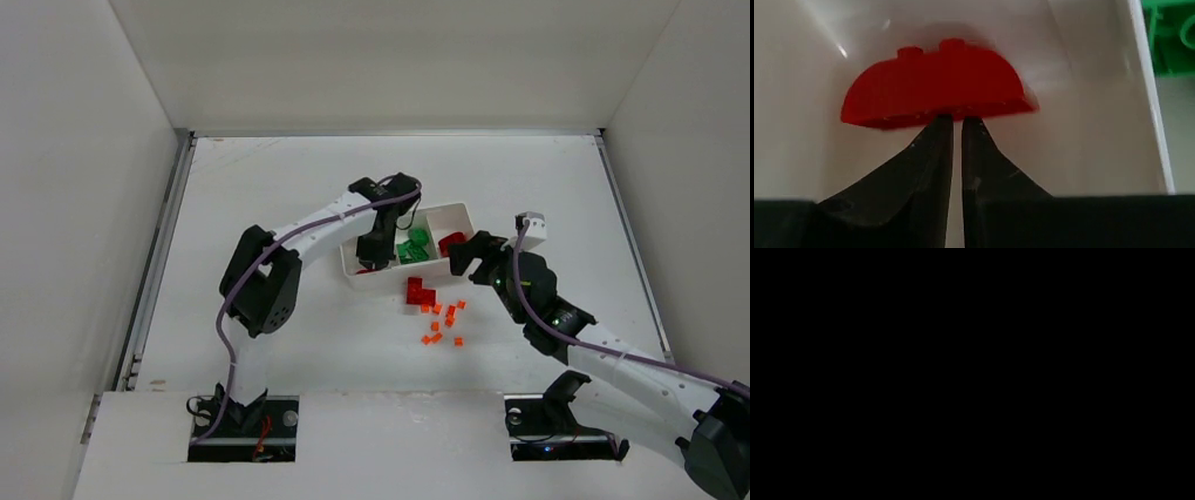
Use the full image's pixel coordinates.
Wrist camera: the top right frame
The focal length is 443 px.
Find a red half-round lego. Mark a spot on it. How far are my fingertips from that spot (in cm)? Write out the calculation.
Where the fingertips would meet: at (963, 123), depth ≈ 14.9 cm
Red half-round lego: at (935, 84), depth ≈ 14.9 cm
Ahead = object depth − fingertip depth = 14.9 − 14.9 = 0.0 cm
Right of the fingertips ≈ -0.9 cm
Down from the fingertips ≈ -1.3 cm
Straight-line distance = √(ahead² + right² + down²) = √(0.0² + (-0.9)² + (-1.3)²) = 1.6 cm
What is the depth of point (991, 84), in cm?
14.7
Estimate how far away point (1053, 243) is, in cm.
3.2
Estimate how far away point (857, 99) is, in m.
0.155
